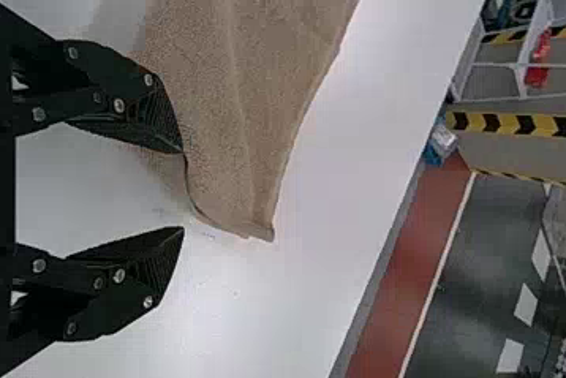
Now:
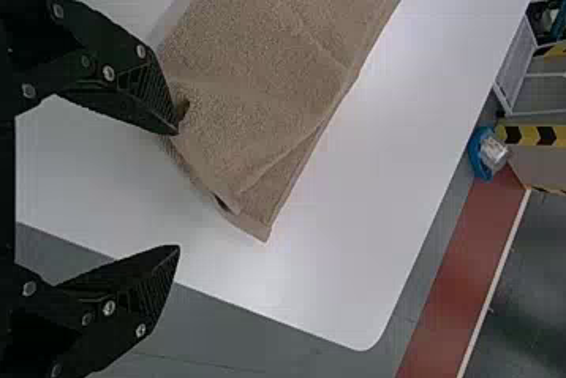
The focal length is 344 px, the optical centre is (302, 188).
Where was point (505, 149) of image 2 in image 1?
[454, 136]
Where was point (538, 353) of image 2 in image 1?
[479, 320]
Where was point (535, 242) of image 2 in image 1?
[478, 221]
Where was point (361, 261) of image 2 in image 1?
[306, 307]
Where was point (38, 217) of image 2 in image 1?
out of view
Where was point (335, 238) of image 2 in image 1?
[276, 290]
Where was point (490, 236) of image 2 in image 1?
[439, 218]
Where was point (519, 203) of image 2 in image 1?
[465, 185]
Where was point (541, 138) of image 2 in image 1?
[486, 125]
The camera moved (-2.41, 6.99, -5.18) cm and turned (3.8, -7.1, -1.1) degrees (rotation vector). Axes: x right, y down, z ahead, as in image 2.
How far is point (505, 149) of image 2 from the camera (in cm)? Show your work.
Same point in image 1: (454, 136)
Lens distortion: small
Without the rotation = (454, 136) rotated by (-3.8, 7.1, 1.1) degrees = (508, 160)
Parallax in y = 160 - 149 = 11 px
Pixels from centre = 160 - 188 = -28 px
Depth = (focal length * move down - pixels from centre * move ahead) / parallax = (344 * 6.99 - (-28) * (-5.18)) / 11 = (2404.56 - 145.04) / 11 = 2259.52 / 11 = 205.4 cm
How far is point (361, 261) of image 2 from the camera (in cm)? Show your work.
Same point in image 1: (306, 307)
Lens distortion: small
Without the rotation = (306, 307) rotated by (-3.8, 7.1, 1.1) degrees = (347, 335)
Parallax in y = 335 - 261 = 74 px
Pixels from centre = 335 - 188 = 147 px
Depth = (focal length * move down - pixels from centre * move ahead) / parallax = (344 * 6.99 - 147 * (-5.18)) / 74 = (2404.56 - (-761.46)) / 74 = 3166.02 / 74 = 42.8 cm
